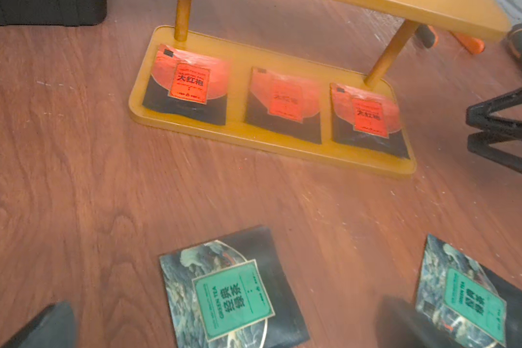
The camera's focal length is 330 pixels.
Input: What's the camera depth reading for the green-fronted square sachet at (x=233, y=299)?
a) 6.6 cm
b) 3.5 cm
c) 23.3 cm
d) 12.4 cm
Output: c
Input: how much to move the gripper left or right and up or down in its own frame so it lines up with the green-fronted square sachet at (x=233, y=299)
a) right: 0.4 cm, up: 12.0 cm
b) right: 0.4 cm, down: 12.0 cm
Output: b
